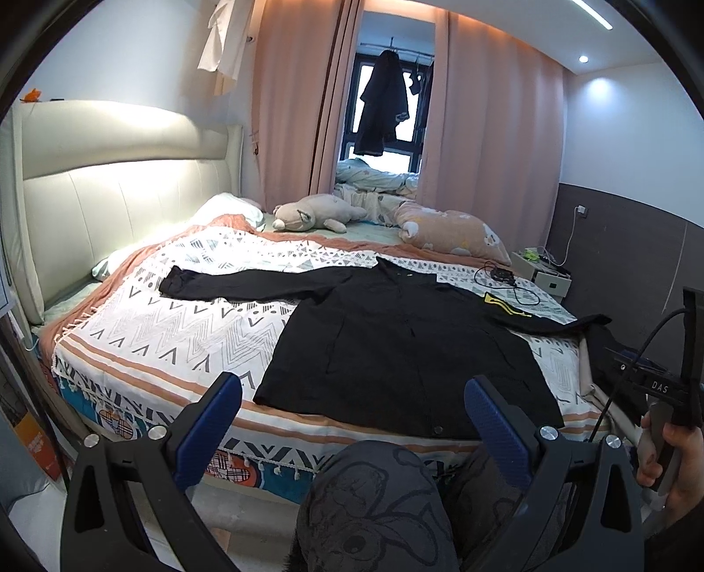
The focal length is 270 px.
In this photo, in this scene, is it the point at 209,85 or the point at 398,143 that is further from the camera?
the point at 398,143

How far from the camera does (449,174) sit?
166.1 centimetres

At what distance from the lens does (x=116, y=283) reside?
537 mm

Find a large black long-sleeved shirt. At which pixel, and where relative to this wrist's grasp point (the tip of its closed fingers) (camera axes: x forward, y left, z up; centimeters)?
(396,343), offset (38.6, -9.1, -5.1)

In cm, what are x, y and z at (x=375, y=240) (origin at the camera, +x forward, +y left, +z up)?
(139.6, -13.9, 30.9)

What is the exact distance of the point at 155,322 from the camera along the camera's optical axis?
0.472 meters

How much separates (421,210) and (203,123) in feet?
4.554

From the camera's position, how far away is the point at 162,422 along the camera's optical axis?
320mm

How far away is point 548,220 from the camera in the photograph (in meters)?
1.757

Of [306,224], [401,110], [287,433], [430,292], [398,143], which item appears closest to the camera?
[287,433]

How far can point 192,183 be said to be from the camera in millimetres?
1203

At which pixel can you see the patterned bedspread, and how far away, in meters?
(176, 326), 0.477 meters

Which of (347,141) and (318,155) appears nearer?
(318,155)

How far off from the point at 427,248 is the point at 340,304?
814 millimetres

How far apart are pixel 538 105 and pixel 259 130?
2161 millimetres

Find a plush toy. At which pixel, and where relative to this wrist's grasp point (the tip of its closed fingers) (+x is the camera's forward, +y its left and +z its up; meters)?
(313, 214), offset (1.272, 0.193, 0.490)

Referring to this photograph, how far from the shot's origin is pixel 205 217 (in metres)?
1.196

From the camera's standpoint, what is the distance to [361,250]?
114.1cm

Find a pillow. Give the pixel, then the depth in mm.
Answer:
[453,231], 1292 mm

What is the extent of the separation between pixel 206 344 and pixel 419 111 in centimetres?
265.8

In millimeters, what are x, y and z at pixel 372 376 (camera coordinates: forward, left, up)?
(422, -37, -123)

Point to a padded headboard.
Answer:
(115, 176)
